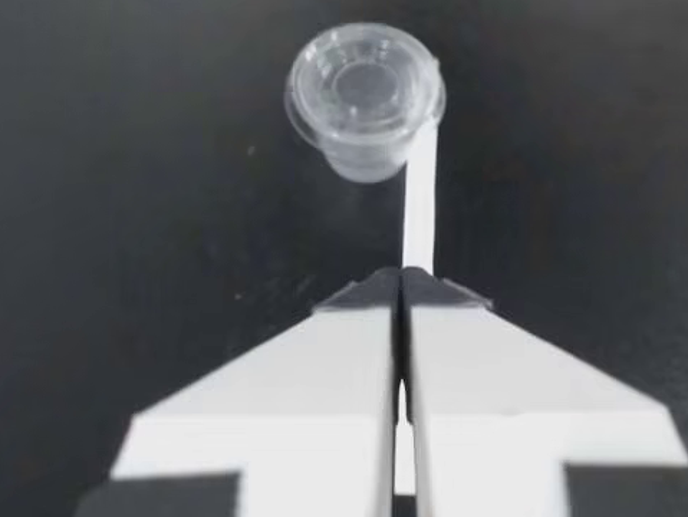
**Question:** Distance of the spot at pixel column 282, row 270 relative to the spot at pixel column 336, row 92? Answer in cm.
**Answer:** 5.5 cm

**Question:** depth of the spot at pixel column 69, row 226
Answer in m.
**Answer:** 0.281 m

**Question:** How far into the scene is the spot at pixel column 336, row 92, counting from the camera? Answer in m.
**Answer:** 0.269 m

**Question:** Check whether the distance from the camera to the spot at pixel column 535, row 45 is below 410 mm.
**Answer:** Yes

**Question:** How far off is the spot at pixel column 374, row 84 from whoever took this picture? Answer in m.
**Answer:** 0.269 m

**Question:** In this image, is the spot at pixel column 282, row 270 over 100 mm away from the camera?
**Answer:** Yes

